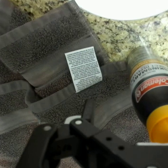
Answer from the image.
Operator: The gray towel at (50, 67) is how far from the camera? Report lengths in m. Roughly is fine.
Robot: around 0.28 m
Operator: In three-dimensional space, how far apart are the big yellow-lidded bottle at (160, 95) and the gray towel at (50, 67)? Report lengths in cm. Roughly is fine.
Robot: around 19 cm
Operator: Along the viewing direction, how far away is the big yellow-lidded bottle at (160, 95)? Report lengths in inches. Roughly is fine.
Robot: around 5 in
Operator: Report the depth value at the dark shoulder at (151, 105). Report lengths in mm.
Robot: around 133 mm
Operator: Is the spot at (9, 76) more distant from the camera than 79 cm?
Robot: no
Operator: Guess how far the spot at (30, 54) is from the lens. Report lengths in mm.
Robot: around 273 mm
